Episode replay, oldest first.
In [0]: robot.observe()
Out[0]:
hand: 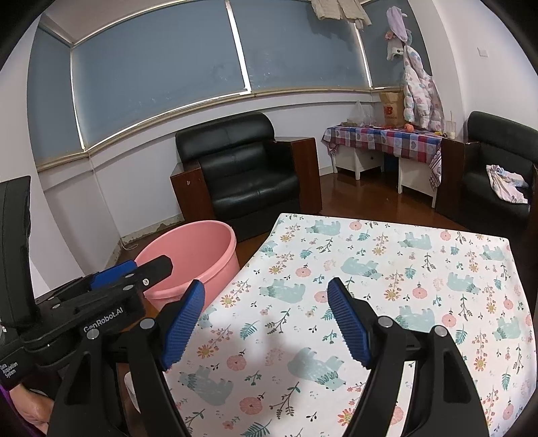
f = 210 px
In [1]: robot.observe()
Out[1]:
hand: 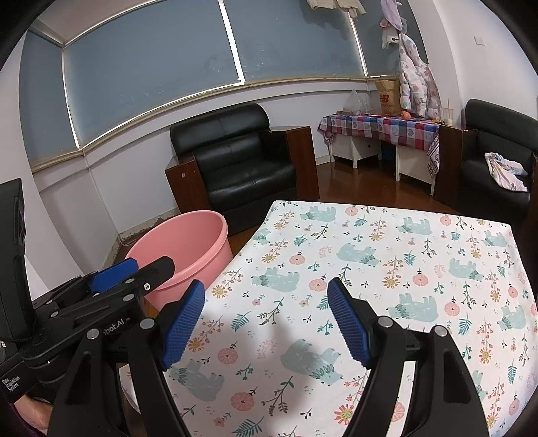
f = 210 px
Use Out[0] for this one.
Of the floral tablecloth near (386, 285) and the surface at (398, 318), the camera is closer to the surface at (398, 318).
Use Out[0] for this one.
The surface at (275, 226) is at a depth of 0.43 meters.
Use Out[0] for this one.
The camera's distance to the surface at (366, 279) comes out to 0.27 meters.
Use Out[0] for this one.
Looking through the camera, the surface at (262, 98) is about 1.59 meters away.
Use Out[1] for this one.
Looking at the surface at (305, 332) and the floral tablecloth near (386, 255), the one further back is the floral tablecloth near (386, 255).
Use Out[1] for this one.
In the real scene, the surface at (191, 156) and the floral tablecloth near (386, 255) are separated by 1.19 meters, point to point.
